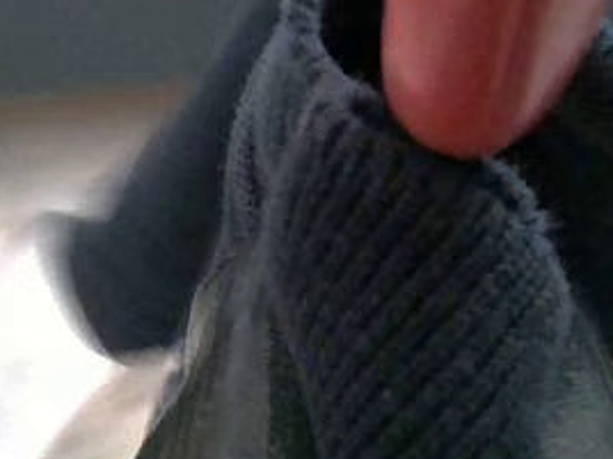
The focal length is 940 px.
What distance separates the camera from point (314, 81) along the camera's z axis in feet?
0.202

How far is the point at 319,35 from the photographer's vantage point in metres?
0.064

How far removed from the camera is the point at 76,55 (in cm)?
92.9

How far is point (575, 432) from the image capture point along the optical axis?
0.203 feet

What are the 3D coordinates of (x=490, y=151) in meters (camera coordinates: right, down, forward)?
(0.012, -0.005, 0.058)

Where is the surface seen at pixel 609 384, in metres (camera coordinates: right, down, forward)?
(0.023, 0.012, 0.068)

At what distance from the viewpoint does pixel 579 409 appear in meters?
0.064

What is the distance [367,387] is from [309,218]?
0.011m

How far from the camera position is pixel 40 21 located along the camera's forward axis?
904mm

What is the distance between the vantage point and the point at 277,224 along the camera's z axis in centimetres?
6.2

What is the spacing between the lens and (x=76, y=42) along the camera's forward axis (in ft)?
3.018

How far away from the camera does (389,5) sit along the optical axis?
0.057 metres

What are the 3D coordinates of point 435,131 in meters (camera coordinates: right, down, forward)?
(0.008, -0.006, 0.057)
